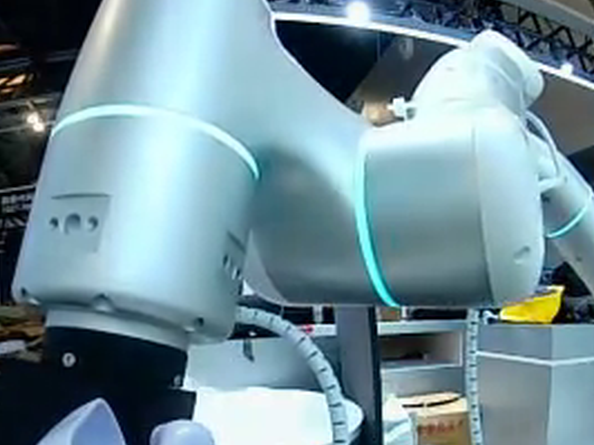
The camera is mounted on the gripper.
How far is the surface at <378, 146> to the surface at <106, 180>? 12.8 cm
the camera and the surface at <378, 146> more than 40 cm apart? Return a boolean. false
Could you estimate how far the surface at <391, 430> is from the camera? 109.7 cm
